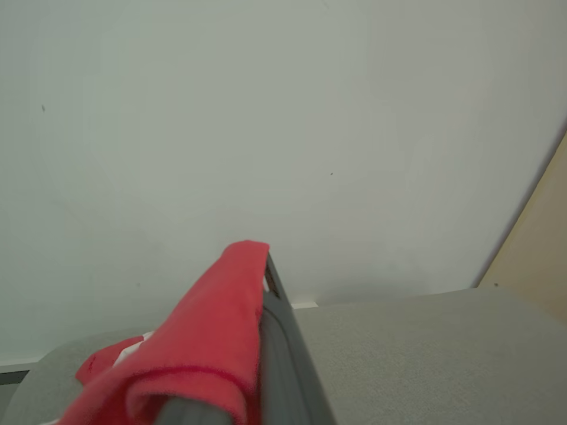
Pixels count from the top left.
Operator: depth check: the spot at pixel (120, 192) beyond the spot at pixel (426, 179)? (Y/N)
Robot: N
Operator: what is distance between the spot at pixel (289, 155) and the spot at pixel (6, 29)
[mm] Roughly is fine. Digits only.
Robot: 464
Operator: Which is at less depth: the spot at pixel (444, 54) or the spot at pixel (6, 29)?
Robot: spot at pixel (6, 29)
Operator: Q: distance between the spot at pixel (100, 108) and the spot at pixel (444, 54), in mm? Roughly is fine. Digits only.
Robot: 646
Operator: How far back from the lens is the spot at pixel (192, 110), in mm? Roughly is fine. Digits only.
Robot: 481
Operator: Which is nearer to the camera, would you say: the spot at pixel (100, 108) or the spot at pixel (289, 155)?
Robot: spot at pixel (100, 108)
